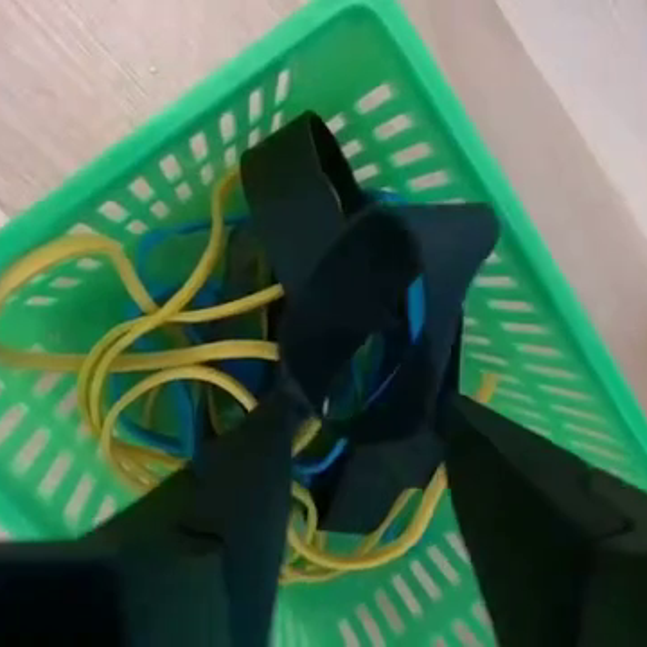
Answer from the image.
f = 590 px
For the fingertips to be even with the green basket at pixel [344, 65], the arm must advance 0.029m.
The TCP must translate sideways to align with the green basket, by 0.006m to the left.
